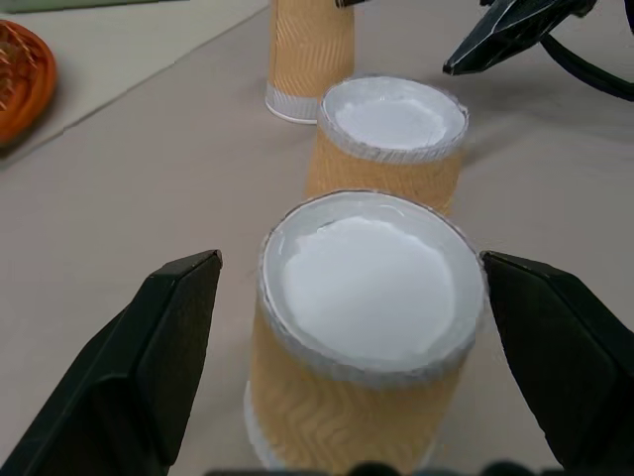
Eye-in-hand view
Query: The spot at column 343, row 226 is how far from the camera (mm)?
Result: 96 millimetres, roughly.
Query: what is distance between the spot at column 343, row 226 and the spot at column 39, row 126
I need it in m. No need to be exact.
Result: I get 0.27 metres.
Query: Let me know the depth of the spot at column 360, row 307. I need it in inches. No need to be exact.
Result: The camera is 3 inches from the spot at column 360, row 307.
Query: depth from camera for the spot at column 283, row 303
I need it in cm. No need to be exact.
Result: That's 8 centimetres.
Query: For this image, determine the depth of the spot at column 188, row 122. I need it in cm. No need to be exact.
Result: 28 centimetres from the camera.
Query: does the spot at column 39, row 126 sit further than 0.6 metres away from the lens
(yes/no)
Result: no
